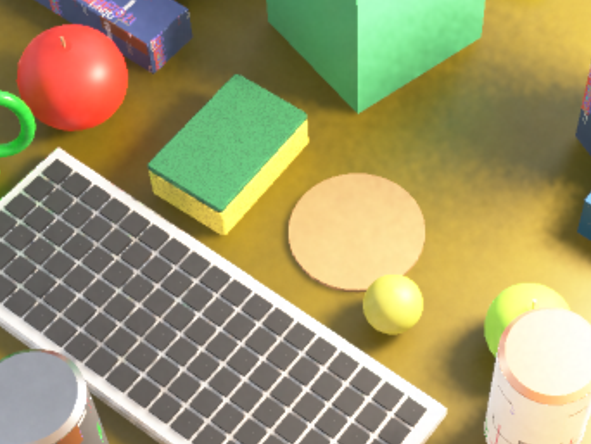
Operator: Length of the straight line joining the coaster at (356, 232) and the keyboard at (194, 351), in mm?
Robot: 151 millimetres
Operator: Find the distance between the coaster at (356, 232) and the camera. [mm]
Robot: 1026 millimetres
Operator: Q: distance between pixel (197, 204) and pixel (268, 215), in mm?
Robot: 56 millimetres
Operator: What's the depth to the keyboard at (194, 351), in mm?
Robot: 966 millimetres
